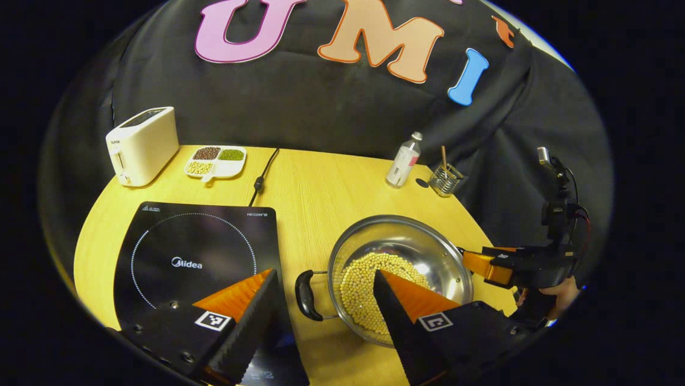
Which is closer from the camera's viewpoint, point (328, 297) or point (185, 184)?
point (328, 297)

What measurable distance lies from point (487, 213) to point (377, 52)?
0.872 meters

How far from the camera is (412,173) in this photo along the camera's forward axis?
0.675 m

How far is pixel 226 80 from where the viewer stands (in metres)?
0.353

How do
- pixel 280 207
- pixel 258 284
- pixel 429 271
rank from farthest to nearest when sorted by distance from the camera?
pixel 280 207 → pixel 429 271 → pixel 258 284

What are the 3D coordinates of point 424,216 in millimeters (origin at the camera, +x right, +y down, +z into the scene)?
(221, 72, 482)

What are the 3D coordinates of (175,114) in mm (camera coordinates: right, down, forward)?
(-485, -265, 361)

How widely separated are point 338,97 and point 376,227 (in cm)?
40.7

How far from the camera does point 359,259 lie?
0.967 ft

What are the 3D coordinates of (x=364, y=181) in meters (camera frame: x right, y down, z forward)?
(0.063, -0.038, 0.541)

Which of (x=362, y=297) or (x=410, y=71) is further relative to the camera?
(x=410, y=71)

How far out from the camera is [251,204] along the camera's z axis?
1.124 ft

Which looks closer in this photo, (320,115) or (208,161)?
(208,161)

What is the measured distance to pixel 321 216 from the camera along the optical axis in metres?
0.388

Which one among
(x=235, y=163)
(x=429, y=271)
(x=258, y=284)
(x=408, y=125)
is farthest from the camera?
(x=408, y=125)

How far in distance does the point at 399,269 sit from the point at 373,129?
18.57 inches

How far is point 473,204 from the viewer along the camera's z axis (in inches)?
33.07

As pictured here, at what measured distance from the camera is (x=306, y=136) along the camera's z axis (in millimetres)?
550

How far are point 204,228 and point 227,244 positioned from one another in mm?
51

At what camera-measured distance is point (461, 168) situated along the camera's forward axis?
83.9 cm

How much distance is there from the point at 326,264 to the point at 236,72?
1.789 feet

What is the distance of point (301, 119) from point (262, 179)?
24.3cm

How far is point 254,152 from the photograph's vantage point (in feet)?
1.678
